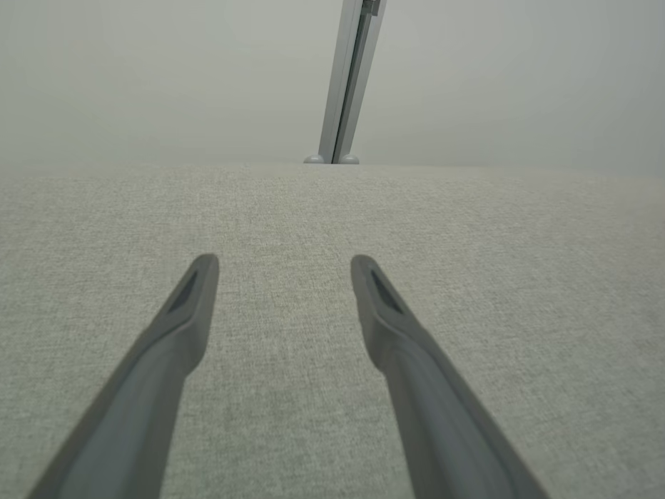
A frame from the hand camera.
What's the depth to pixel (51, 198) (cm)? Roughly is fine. Pixel (51, 198) is at a depth of 23 centimeters.
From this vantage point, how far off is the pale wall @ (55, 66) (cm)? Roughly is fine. Looking through the camera, the pale wall @ (55, 66) is about 43 centimeters away.
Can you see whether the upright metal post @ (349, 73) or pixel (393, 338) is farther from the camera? Of the upright metal post @ (349, 73) and pixel (393, 338), the one sitting further away is the upright metal post @ (349, 73).
